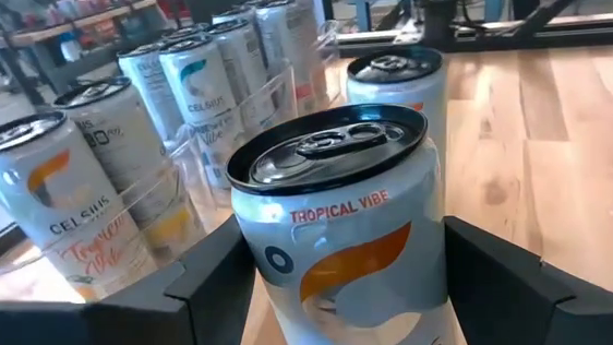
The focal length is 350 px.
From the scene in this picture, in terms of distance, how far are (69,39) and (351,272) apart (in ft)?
12.714

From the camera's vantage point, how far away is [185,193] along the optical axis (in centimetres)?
32.0

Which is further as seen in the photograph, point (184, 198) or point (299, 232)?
point (184, 198)

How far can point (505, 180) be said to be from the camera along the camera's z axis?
0.322 meters

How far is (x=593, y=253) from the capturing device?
241mm

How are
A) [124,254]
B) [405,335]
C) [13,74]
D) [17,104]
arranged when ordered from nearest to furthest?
[405,335], [124,254], [13,74], [17,104]

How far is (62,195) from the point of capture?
0.225 m

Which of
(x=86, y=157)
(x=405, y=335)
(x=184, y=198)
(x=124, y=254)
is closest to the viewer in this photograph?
(x=405, y=335)

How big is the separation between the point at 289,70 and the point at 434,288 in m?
0.380

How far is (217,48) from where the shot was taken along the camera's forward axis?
345 mm

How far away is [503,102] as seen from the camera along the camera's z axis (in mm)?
447

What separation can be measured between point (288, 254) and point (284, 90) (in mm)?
375

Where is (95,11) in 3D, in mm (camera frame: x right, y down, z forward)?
(-1940, -1483, 3299)

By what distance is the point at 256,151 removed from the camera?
3.99 inches

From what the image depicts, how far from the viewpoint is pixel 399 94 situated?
183 millimetres

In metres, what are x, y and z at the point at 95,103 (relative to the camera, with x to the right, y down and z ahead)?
(-0.144, -0.048, 0.246)

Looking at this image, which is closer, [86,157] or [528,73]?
[86,157]

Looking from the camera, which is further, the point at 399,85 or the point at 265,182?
the point at 399,85

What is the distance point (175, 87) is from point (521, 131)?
369 millimetres

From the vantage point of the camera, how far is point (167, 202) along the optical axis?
0.992ft

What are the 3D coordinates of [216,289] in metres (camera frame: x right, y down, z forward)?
(-0.018, 0.024, 0.072)

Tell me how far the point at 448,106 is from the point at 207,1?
8.494ft
